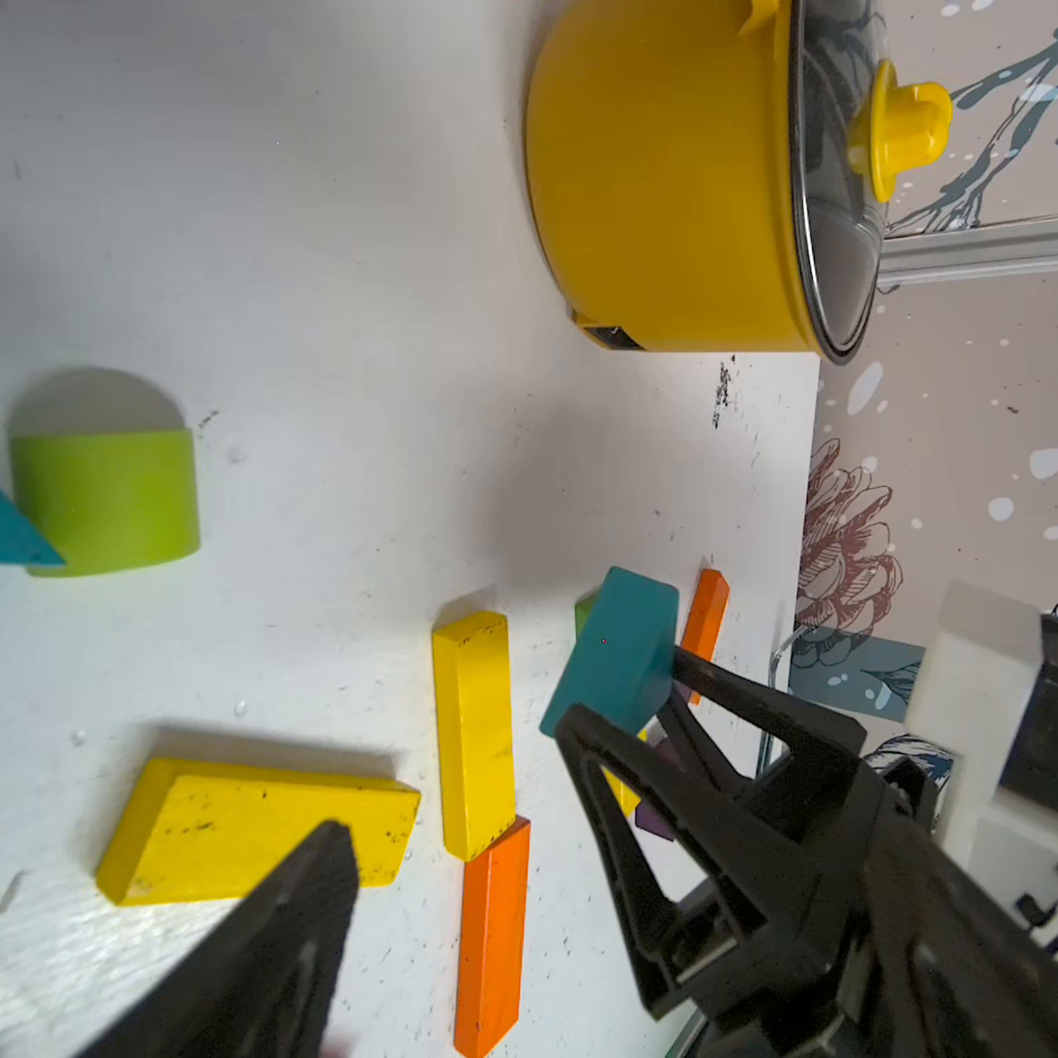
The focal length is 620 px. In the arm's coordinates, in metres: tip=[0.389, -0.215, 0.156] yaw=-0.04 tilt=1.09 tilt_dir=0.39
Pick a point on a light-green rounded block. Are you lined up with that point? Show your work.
Light-green rounded block: at (108, 492)
Going straight down, the gripper lands at: (162, 677)
Gap right in the image ≈ -0.016 m
Gap up in the image ≈ 0.047 m
Image right, in the arm's axes = (cos(yaw), sin(yaw)) = (cos(-0.04), sin(-0.04)) = (0.999, -0.040)
Image up, in the arm's axes = (-sin(yaw), cos(yaw)) = (0.040, 0.999)
Move = gap right * image right + gap up * image up = -0.016 * (0.999, -0.040) + 0.047 * (0.040, 0.999) = (-0.014, 0.048) m
New position = tip + move = (0.389, -0.215) + (-0.014, 0.048) = (0.375, -0.167) m
Distance to move = sqrt((-0.014)^2 + 0.048^2) = 0.050 m
Lined up (within 0.02 m)? 0.050 >= 0.02, so no
